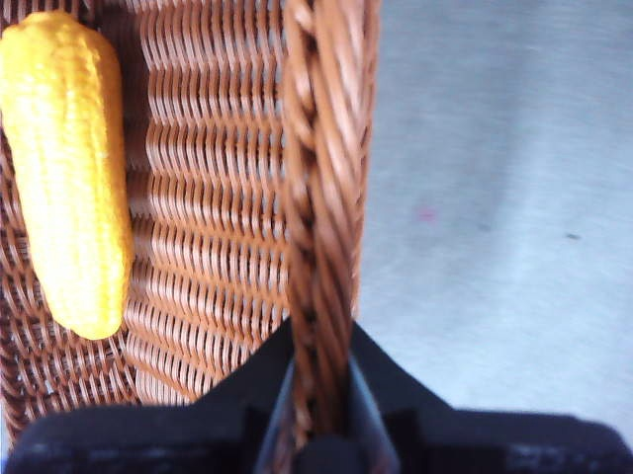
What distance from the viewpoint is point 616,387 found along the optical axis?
299 mm

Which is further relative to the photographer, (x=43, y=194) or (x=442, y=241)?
(x=442, y=241)

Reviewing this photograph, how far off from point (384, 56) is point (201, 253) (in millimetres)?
181

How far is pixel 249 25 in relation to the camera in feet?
0.536

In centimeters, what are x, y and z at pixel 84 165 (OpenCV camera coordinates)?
(-10.0, -2.9, 18.6)

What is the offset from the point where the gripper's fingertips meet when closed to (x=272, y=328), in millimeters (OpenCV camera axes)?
(-22, 8, 59)

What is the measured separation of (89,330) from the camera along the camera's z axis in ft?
0.677

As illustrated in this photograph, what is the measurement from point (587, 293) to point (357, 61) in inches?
10.79

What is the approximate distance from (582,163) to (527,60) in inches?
2.87

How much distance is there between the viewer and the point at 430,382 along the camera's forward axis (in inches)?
12.48

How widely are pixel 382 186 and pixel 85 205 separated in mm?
181

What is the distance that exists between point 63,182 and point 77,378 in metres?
0.110

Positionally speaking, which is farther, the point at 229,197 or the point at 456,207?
the point at 456,207

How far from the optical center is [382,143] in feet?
0.977

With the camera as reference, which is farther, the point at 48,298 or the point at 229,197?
the point at 48,298

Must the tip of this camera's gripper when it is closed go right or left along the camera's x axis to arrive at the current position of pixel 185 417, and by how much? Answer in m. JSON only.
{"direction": "left", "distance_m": 0.018}

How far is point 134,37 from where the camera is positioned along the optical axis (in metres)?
0.195

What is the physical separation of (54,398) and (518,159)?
11.80 inches

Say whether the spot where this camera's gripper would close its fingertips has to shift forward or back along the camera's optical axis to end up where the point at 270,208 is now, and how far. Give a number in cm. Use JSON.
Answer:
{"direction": "forward", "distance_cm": 4.9}

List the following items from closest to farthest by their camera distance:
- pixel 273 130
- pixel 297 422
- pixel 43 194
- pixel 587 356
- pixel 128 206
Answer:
pixel 297 422, pixel 273 130, pixel 43 194, pixel 128 206, pixel 587 356

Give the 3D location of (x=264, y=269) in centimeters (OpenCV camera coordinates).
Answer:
(-2.4, 1.3, 17.8)

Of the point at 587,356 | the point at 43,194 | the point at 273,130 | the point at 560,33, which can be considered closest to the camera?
the point at 273,130

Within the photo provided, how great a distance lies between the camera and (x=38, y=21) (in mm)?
176

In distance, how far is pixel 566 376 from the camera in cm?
30.3

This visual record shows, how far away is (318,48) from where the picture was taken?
88mm

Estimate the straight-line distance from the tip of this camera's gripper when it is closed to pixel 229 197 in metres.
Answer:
0.083

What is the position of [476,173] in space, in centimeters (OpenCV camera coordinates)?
(9.9, -4.1, 29.2)
